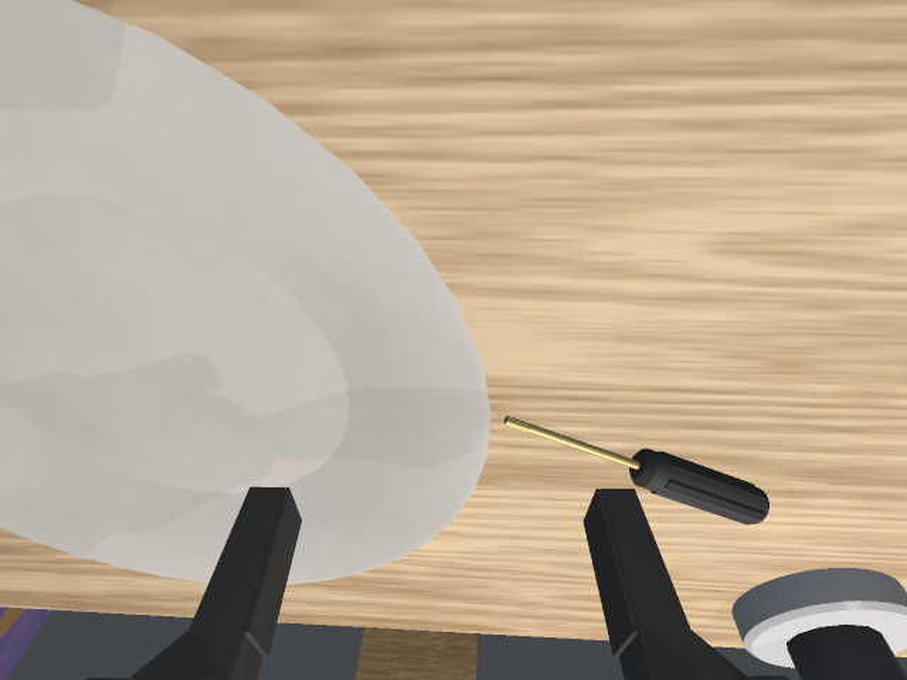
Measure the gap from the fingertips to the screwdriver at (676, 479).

Something like 12.1 cm.

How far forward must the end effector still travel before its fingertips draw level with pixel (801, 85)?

6.9 cm more.

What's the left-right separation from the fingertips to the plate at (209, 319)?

My estimate is 8.3 cm left.

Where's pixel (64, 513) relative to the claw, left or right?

Should be left.

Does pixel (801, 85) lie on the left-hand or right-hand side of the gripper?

Right, as far as I can tell.

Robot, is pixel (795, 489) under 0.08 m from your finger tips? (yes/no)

no

